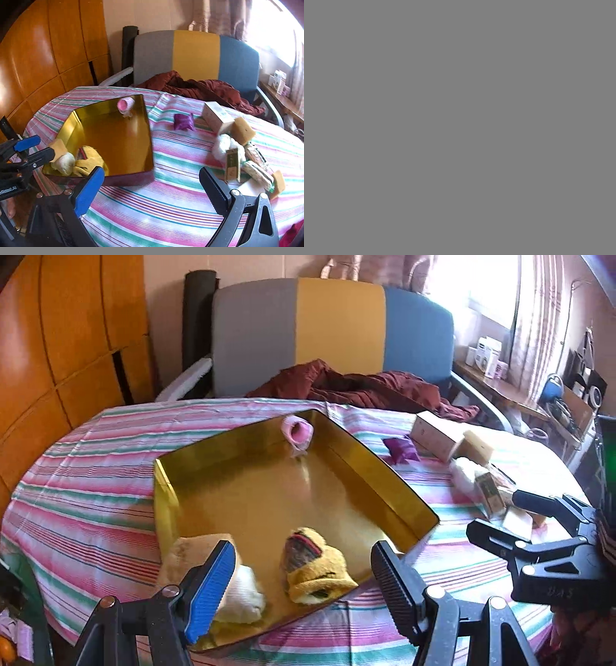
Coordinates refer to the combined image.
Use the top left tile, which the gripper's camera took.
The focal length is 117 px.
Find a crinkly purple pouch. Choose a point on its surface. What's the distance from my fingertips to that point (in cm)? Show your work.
Where the fingertips would meet: at (152, 165), depth ≈ 12.9 cm
Crinkly purple pouch: at (183, 121), depth ≈ 29.5 cm
Ahead = object depth - fingertip depth = 29.5 - 12.9 = 16.6 cm
Right of the fingertips ≈ 8.2 cm
Down from the fingertips ≈ -6.6 cm
Total distance = sqrt(ahead^2 + right^2 + down^2) = sqrt(16.6^2 + 8.2^2 + (-6.6)^2) = 19.7 cm
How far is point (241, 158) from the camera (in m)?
0.215
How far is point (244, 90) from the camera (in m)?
0.666
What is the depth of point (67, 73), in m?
0.777
